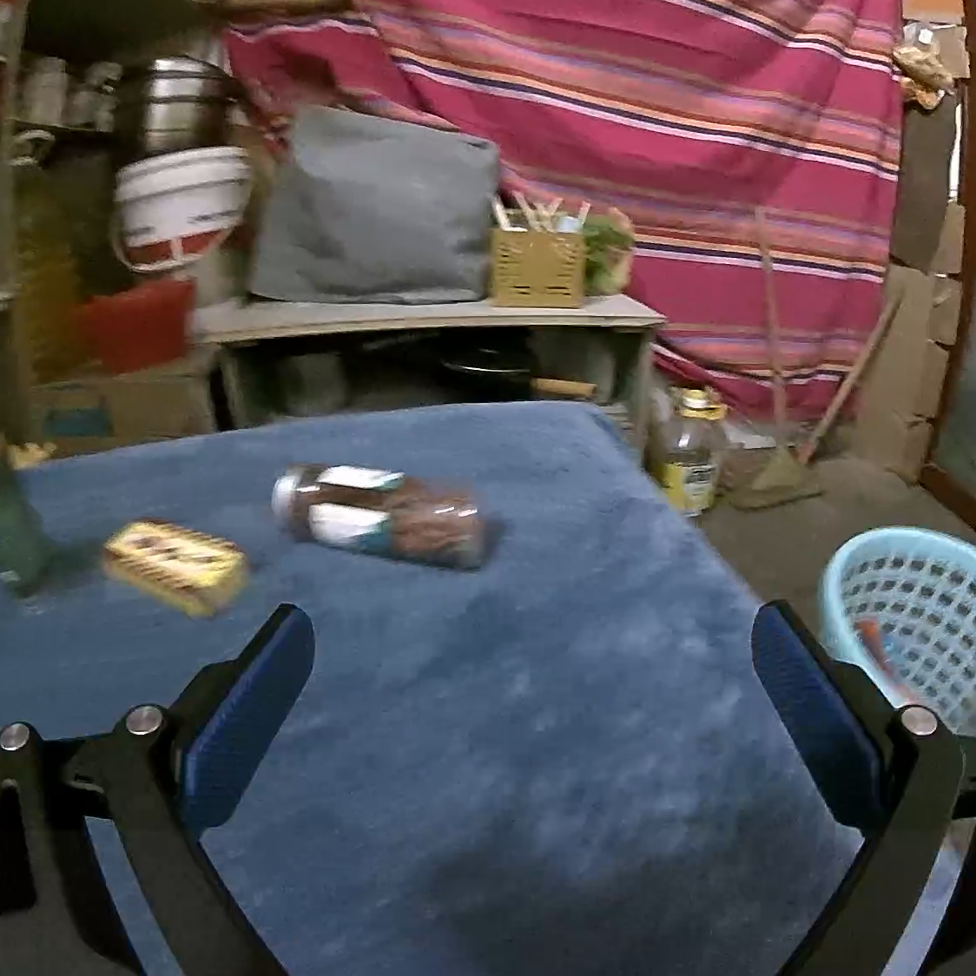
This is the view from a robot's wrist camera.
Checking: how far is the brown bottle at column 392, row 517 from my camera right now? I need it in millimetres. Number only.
348
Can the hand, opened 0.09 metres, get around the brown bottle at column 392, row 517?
Yes.
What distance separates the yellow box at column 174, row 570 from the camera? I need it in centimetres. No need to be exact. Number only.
31
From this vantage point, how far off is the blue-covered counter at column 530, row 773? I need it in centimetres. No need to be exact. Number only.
22
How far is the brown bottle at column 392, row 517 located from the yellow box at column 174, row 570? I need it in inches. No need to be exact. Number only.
6
